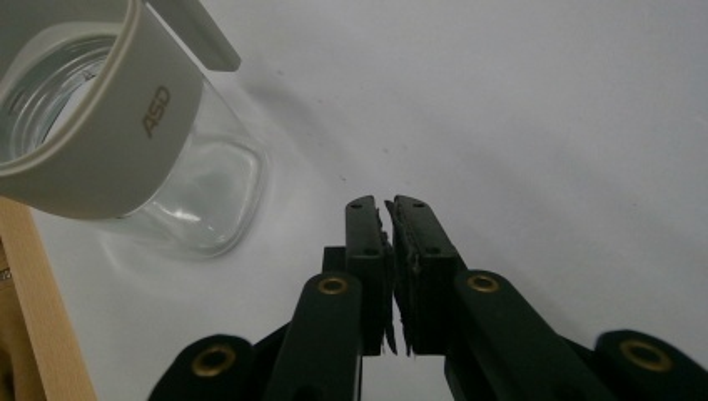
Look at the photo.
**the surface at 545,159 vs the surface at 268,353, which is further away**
the surface at 545,159

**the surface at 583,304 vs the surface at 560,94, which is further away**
the surface at 560,94

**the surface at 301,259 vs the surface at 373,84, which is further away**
the surface at 373,84

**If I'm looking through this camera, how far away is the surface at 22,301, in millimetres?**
201 mm

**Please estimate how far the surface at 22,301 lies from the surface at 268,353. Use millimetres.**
222 mm

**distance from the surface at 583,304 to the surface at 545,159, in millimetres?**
69 mm

